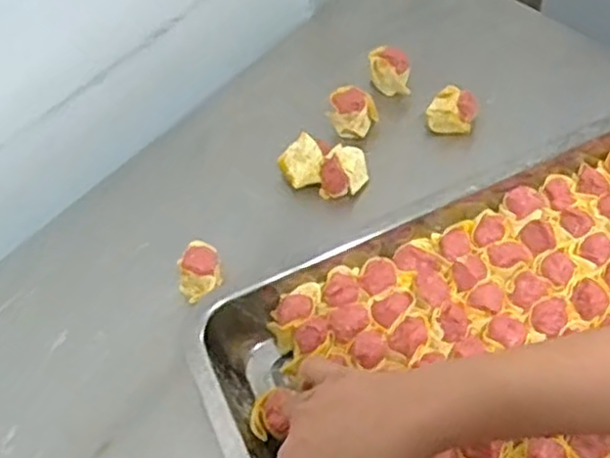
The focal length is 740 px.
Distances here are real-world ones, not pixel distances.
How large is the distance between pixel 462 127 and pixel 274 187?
0.167 meters

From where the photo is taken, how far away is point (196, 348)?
0.484 m

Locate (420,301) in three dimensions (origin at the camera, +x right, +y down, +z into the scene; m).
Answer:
(0.080, 0.050, 0.505)

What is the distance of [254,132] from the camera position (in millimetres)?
631

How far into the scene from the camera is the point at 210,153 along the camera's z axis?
624mm

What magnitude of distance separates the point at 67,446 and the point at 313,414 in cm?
21.0

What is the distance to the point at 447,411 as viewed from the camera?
0.334 metres

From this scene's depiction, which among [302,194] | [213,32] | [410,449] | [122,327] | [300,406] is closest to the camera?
[410,449]

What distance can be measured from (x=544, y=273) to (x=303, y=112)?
0.844ft

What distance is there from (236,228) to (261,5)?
0.720ft

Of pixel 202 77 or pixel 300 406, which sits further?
pixel 202 77

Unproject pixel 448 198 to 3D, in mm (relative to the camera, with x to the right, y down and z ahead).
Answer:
(106, -23, 543)

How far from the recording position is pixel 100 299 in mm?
581

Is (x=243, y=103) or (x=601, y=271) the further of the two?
(x=243, y=103)

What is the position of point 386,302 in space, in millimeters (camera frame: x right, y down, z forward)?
(56, 51, 506)

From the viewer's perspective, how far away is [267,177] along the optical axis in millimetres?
628

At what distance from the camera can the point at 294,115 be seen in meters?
0.644

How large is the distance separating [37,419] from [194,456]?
0.115m

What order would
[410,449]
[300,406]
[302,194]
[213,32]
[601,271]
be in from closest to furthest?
1. [410,449]
2. [300,406]
3. [601,271]
4. [302,194]
5. [213,32]

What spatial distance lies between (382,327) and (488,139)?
226 millimetres

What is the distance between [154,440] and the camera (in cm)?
50.7

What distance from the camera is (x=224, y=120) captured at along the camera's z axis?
0.629 metres

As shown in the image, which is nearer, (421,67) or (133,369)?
(133,369)
